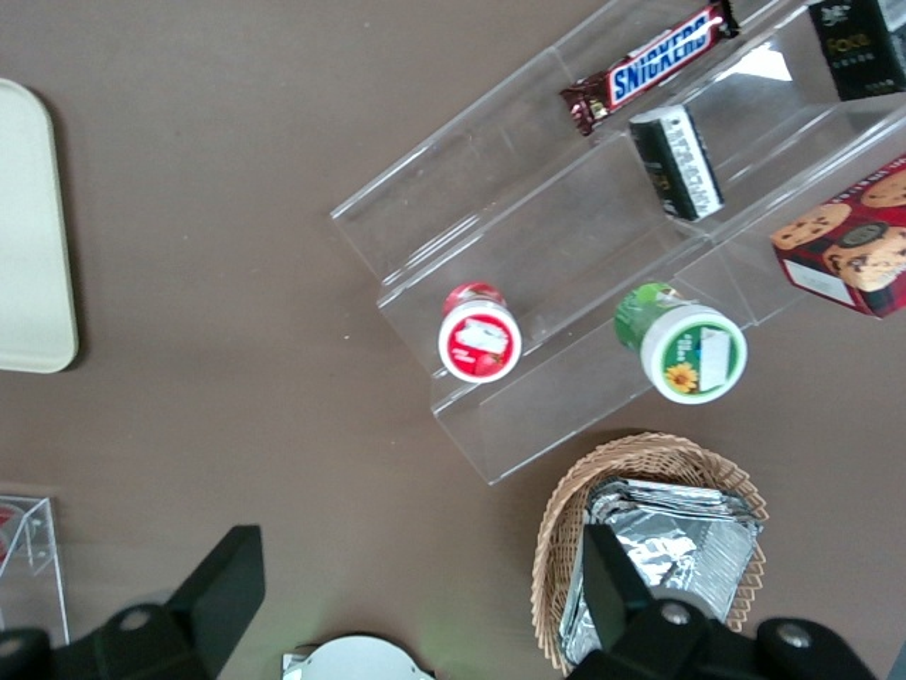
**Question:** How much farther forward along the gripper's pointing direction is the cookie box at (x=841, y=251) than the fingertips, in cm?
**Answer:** Around 16.0 cm forward.

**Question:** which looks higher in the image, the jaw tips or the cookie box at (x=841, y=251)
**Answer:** The cookie box at (x=841, y=251) is higher in the image.

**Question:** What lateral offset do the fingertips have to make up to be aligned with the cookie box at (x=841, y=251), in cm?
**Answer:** Approximately 22.3 cm to the right.

